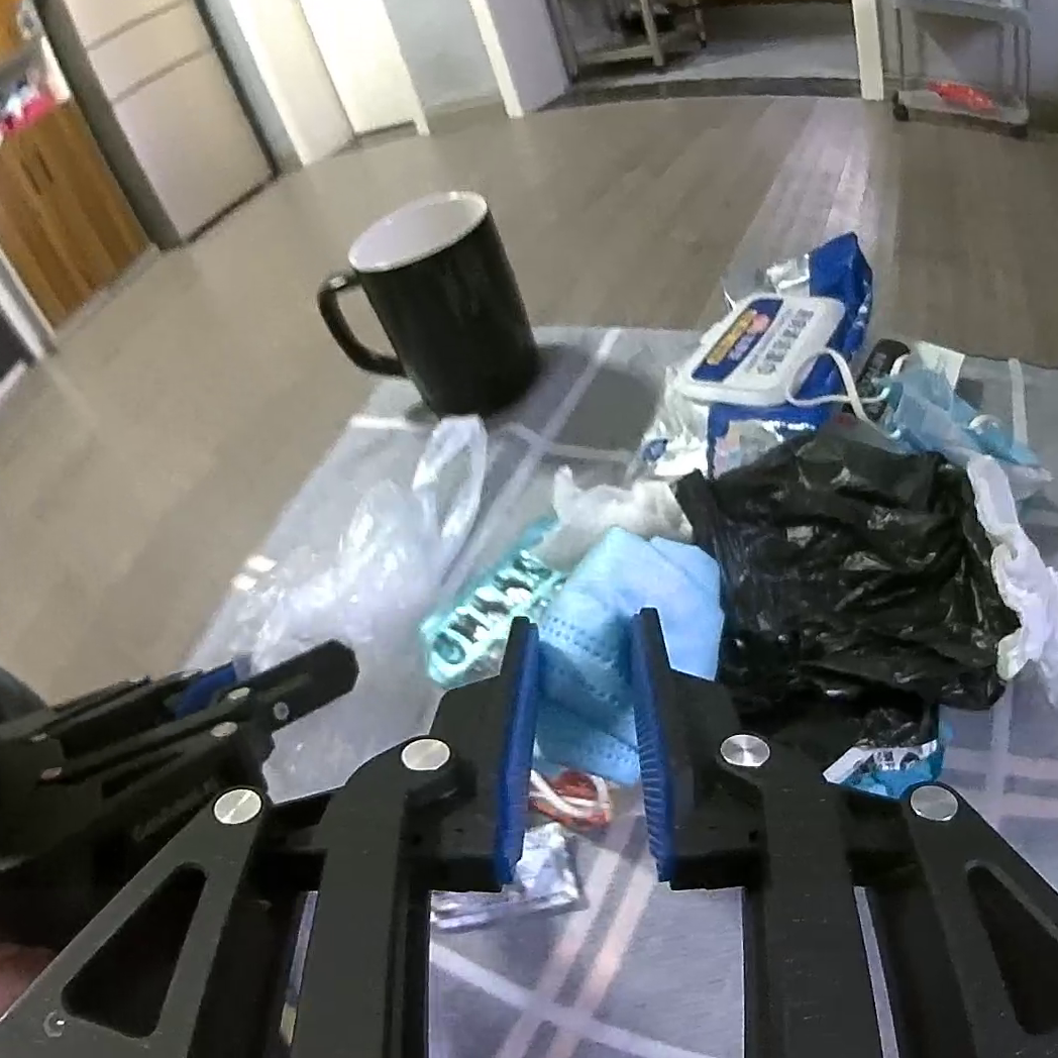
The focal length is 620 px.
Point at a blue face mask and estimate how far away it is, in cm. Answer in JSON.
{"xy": [628, 573], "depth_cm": 13.9}
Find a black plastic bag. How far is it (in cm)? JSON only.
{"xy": [864, 606], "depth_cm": 15.9}
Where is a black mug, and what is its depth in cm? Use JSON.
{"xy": [432, 269], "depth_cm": 29.2}
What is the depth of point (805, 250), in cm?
84.0
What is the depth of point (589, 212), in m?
1.091
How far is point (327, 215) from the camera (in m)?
1.623
